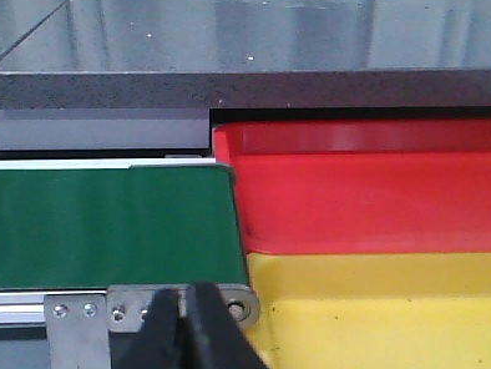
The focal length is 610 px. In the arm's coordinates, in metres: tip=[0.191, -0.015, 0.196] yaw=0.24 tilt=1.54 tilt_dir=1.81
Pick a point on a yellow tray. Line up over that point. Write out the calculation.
Yellow tray: at (439, 360)
Where the gripper would land: below the image
Offset right in the image ≈ 0.136 m
Offset up in the image ≈ 0.199 m
Image right, in the arm's axes = (cos(yaw), sin(yaw)) = (cos(0.24), sin(0.24)) = (0.971, 0.238)
Image up, in the arm's axes = (-sin(yaw), cos(yaw)) = (-0.238, 0.971)
Move = offset right * image right + offset up * image up = 0.136 * (0.971, 0.238) + 0.199 * (-0.238, 0.971) = (0.085, 0.226) m
Goal = tip + move = (0.191, -0.015) + (0.085, 0.226) = (0.276, 0.211) m
Length of the move = sqrt(0.085^2 + 0.226^2) = 0.241 m
Lined up to begin with (within 0.02 m)? 0.241 >= 0.02, so no
